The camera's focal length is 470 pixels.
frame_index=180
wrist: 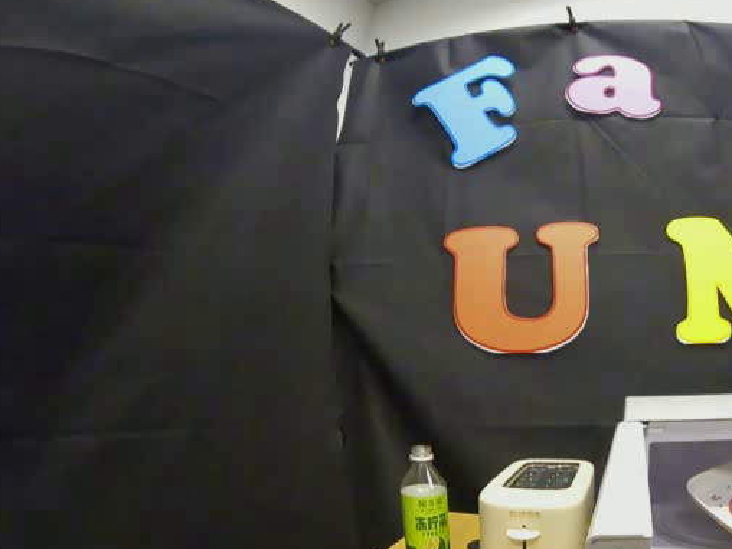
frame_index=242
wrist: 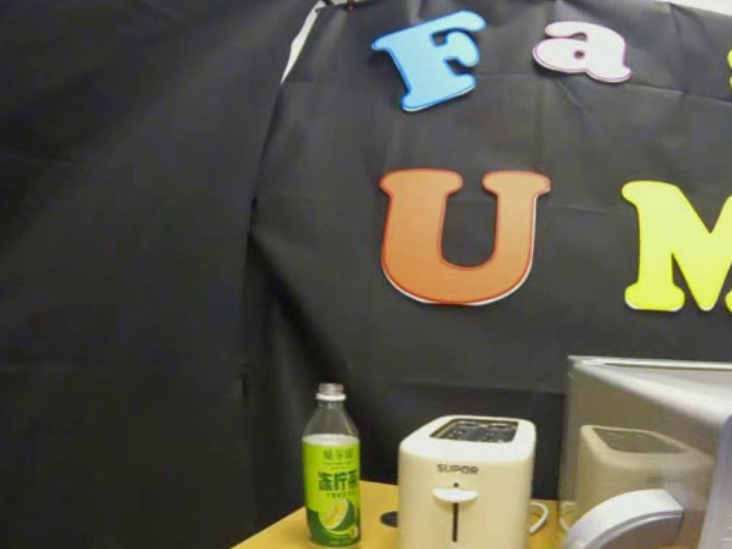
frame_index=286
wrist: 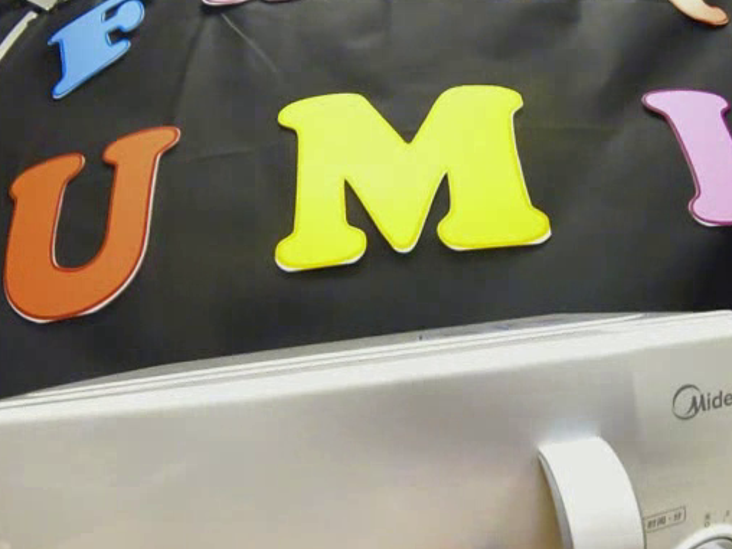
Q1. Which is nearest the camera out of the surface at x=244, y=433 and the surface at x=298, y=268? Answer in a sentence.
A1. Of the surface at x=244, y=433 and the surface at x=298, y=268, nearest the camera position is the surface at x=244, y=433.

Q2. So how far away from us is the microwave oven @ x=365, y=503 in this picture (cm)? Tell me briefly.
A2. The microwave oven @ x=365, y=503 is at a depth of 12.3 cm.

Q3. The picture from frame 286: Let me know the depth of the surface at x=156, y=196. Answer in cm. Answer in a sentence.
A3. The camera sees the surface at x=156, y=196 at a depth of 59.1 cm.

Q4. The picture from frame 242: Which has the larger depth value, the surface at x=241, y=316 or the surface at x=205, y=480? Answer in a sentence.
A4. Between the surface at x=205, y=480 and the surface at x=241, y=316, the one that lies farther from the camera is the surface at x=241, y=316.

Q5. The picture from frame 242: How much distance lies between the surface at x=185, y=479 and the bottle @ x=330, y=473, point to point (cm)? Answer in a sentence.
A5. In the real scene, the surface at x=185, y=479 and the bottle @ x=330, y=473 are separated by 45.3 cm, point to point.

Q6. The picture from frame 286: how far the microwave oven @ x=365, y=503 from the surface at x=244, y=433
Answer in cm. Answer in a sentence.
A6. In the real scene, the microwave oven @ x=365, y=503 and the surface at x=244, y=433 are separated by 4.4 cm, point to point.

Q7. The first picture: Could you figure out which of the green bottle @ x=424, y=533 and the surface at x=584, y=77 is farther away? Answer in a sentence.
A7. Comparing the green bottle @ x=424, y=533 with the surface at x=584, y=77, the object at greater depth is the surface at x=584, y=77.

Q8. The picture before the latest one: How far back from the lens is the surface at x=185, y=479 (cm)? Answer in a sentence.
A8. From the lens, the surface at x=185, y=479 is about 70.2 cm away.

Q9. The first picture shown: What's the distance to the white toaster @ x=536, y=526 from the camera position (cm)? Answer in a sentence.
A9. The z-distance from the camera to the white toaster @ x=536, y=526 is 38.0 cm.

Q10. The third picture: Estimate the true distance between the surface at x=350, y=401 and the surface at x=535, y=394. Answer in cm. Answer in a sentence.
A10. From the surface at x=350, y=401 to the surface at x=535, y=394 it is 5.5 cm.

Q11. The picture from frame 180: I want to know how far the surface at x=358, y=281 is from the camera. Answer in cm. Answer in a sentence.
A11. Along the camera's viewing axis, the surface at x=358, y=281 is 102.5 cm out.

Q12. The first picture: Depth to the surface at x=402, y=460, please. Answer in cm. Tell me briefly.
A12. The surface at x=402, y=460 sits 88.0 cm from the camera.

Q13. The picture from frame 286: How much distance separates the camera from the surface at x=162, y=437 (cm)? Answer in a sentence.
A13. Measured from the camera, the surface at x=162, y=437 is 13.1 cm away.

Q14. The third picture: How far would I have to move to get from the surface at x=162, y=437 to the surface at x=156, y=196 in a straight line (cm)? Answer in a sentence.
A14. Measured in 3D, the distance from the surface at x=162, y=437 to the surface at x=156, y=196 is 54.6 cm.

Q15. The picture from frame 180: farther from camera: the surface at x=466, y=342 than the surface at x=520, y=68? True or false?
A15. False.

